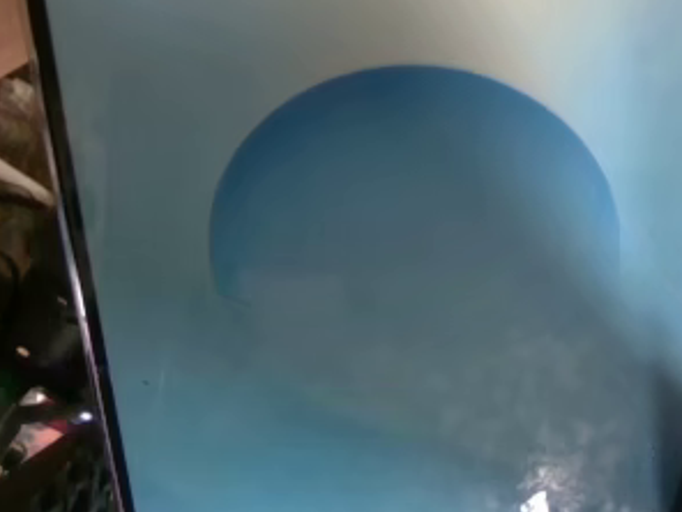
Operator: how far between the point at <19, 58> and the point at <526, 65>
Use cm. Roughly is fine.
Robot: 80 cm or so.
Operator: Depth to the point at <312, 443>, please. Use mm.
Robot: It's about 88 mm away.
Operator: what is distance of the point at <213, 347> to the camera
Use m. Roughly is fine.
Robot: Depth: 0.08 m.
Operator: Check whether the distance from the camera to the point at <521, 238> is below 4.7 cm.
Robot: No
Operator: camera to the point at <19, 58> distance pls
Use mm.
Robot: Somewhere near 760 mm.
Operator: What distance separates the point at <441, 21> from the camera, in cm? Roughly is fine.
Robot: Estimated at 6 cm.
